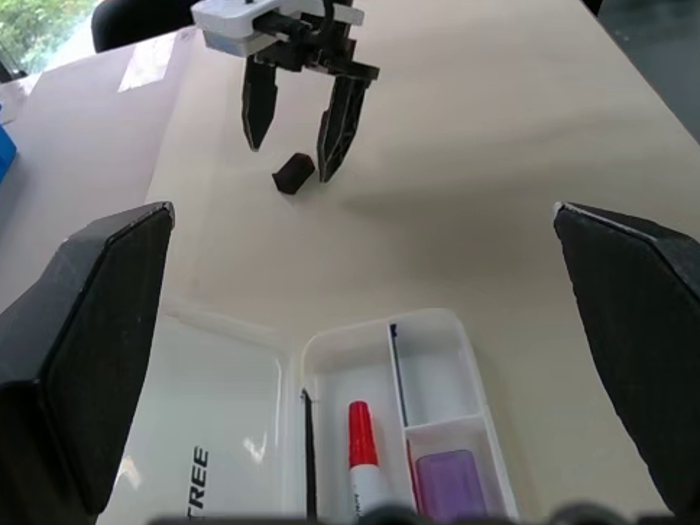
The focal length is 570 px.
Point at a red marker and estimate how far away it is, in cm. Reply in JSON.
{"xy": [368, 482], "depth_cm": 24.7}
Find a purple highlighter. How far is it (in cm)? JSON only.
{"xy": [449, 475], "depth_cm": 23.6}
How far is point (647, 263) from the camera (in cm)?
7.6
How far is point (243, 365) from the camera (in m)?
0.290
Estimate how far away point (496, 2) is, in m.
0.537
